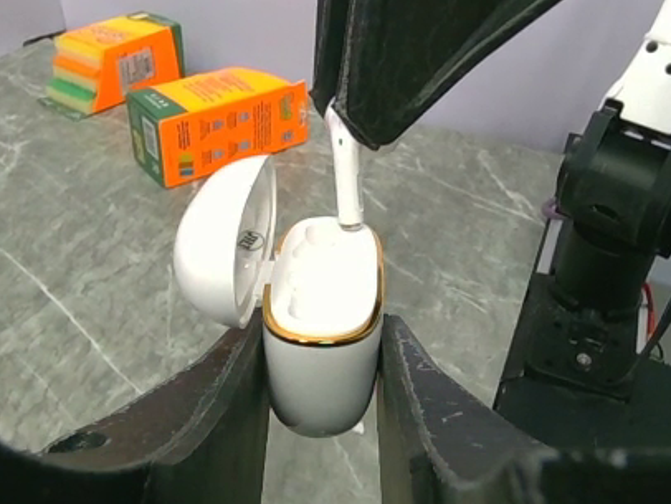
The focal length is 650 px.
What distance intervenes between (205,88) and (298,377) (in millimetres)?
533

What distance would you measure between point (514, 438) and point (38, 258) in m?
0.500

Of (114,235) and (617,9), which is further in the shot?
(617,9)

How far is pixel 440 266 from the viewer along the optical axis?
52.4 cm

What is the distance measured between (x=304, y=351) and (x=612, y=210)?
33.7 cm

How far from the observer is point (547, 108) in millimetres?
713

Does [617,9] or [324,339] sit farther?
[617,9]

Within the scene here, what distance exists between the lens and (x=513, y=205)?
1.983 feet

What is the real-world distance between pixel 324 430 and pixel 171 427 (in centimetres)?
4.7

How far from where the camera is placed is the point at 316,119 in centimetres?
73.0

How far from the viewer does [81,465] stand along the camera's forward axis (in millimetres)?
65

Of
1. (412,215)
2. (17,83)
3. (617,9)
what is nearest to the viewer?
(412,215)

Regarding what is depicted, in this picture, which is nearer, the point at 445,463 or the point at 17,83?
the point at 445,463

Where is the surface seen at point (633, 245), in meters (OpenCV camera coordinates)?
(0.194, -0.004, 0.414)

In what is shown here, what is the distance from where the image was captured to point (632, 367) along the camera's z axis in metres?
0.422

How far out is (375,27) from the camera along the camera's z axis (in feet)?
0.430

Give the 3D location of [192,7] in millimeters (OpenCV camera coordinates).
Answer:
(-182, -313, 828)

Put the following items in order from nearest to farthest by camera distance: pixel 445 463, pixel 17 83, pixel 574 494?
pixel 574 494 → pixel 445 463 → pixel 17 83

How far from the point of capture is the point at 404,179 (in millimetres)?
635

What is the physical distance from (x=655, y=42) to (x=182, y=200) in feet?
1.301

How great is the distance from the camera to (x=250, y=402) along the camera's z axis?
113mm

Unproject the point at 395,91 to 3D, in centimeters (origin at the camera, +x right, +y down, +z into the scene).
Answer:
(1.3, -3.4, 13.8)

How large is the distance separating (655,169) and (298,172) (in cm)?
34.2
